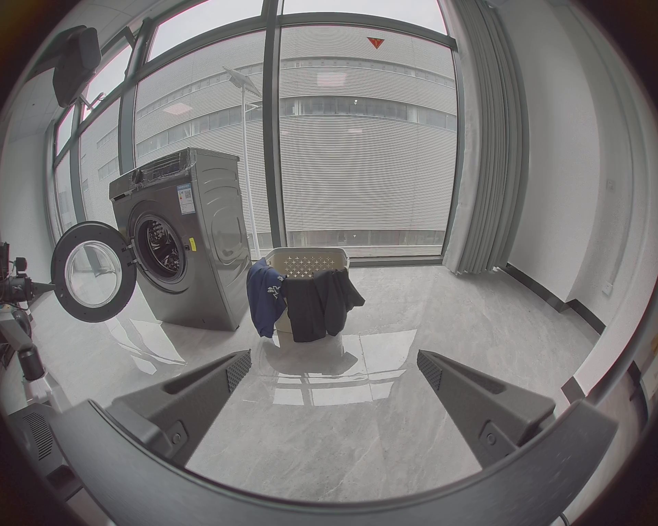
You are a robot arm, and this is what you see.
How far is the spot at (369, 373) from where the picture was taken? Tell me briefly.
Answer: The camera is 62.0 centimetres from the spot at (369, 373).
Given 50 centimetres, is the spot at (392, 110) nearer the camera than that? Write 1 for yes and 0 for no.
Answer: 0
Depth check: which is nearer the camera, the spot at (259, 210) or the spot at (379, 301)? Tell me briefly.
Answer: That's the spot at (379, 301).
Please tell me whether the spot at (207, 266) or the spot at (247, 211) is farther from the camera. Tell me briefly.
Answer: Probably the spot at (247, 211).
